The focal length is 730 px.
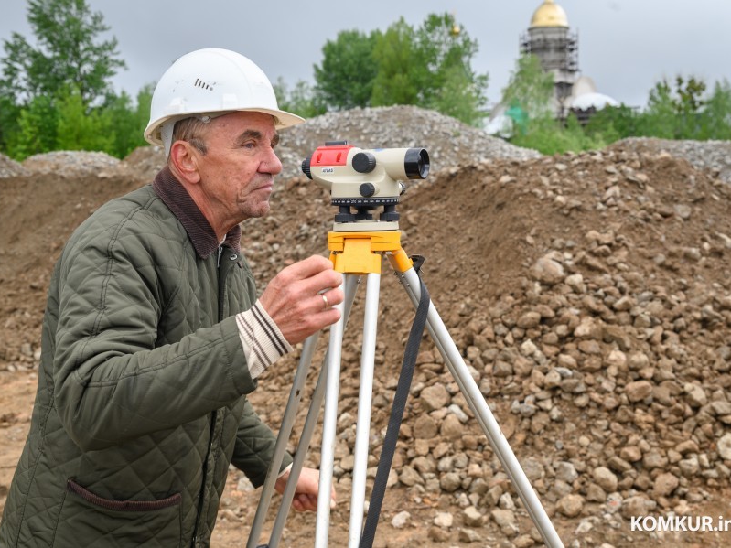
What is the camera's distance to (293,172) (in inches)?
452

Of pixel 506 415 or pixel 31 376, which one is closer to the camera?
pixel 506 415

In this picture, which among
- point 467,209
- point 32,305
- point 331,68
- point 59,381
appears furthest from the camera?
point 331,68

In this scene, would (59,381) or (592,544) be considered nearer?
(59,381)

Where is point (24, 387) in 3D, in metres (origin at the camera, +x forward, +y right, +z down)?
(7.83, -3.68, 1.22)

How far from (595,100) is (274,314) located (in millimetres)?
52556

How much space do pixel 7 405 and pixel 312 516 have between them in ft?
14.0

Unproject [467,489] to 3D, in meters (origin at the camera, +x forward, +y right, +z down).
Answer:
(4.56, 0.64, 1.35)

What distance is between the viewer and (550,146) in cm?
2486

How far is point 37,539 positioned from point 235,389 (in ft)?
2.69

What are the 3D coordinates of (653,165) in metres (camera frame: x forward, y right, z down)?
(7.06, 2.78, -1.05)

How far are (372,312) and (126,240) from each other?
65 centimetres

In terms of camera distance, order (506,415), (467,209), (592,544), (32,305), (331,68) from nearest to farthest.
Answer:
(592,544), (506,415), (467,209), (32,305), (331,68)

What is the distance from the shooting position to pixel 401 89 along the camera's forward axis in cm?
3333

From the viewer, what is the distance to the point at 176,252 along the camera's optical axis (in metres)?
1.81

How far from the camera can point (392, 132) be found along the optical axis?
13434 millimetres

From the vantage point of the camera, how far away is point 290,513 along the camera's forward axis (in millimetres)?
4715

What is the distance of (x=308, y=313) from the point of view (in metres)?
1.50

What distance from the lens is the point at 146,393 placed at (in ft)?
4.58

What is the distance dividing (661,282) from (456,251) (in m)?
1.74

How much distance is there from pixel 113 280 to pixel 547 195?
5.46 metres

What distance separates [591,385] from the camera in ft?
16.2

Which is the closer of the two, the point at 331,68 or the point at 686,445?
the point at 686,445
